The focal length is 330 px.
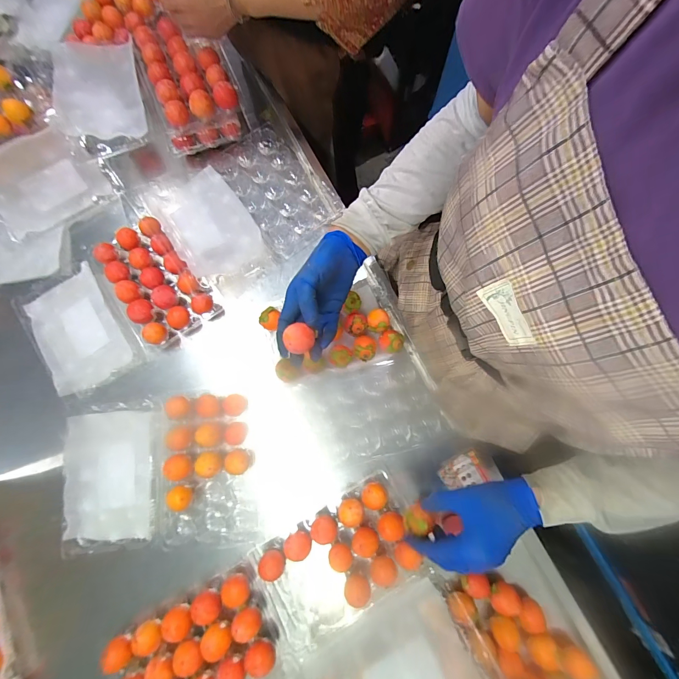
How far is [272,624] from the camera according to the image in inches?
19.24

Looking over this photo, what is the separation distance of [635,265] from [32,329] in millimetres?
784

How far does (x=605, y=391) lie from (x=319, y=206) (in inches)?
20.54

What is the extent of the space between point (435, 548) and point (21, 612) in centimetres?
62.7

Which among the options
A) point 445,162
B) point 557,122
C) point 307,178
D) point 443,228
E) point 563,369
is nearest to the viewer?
point 557,122

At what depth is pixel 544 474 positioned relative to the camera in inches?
14.80

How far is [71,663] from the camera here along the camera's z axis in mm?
514

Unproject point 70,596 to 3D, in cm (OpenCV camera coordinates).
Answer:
(-43.6, 41.7, 53.3)

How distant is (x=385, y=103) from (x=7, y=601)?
61.41 inches

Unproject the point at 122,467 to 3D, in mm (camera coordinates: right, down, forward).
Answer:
(-348, 205, 528)

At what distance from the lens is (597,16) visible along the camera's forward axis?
0.529ft

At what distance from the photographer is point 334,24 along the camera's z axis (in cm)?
47.6

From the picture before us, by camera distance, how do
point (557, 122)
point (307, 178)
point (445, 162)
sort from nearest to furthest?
1. point (557, 122)
2. point (445, 162)
3. point (307, 178)

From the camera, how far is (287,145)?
60.4 centimetres

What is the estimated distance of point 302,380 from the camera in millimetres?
538

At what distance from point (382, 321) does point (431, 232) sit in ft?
0.499

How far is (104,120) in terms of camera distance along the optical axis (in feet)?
1.803

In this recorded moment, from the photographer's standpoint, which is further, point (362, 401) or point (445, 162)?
point (362, 401)

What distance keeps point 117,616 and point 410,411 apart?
1.886 ft

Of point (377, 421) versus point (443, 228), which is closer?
point (443, 228)

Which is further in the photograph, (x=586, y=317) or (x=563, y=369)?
(x=563, y=369)

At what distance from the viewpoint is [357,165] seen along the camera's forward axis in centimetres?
138.3

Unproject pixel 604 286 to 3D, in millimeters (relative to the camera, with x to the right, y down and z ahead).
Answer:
(158, -32, 196)
